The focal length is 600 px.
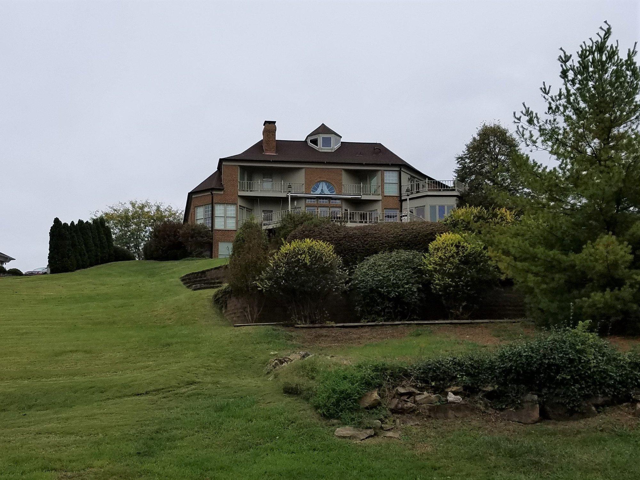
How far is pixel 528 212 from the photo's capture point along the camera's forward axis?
49.9 ft

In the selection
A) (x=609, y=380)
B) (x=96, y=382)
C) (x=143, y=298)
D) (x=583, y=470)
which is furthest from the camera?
(x=143, y=298)

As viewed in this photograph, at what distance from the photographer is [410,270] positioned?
62.7 feet

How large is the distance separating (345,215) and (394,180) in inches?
290

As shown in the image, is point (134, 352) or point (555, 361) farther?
point (134, 352)

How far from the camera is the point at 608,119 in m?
14.6

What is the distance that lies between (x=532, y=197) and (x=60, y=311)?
691 inches

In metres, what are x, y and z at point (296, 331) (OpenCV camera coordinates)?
(-0.68, 2.69, 17.70)

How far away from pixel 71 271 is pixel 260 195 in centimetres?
1327

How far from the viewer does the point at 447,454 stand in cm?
846

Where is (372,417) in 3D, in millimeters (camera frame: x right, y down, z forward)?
(852, 2868, 9727)

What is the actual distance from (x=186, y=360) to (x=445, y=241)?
8.94 m

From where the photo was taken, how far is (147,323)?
69.5ft

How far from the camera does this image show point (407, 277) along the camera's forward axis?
1888cm

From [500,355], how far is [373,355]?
3.38m

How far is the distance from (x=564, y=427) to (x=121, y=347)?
1206cm

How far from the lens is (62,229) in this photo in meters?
38.1

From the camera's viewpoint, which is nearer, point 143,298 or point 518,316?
point 518,316

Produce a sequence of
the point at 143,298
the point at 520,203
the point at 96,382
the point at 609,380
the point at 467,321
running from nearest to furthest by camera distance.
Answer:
the point at 609,380
the point at 96,382
the point at 520,203
the point at 467,321
the point at 143,298

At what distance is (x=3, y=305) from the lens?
79.5 ft

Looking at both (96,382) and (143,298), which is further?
(143,298)

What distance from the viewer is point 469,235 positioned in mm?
16234

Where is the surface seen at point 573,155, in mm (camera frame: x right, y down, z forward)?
(6309, -2098, 14945)
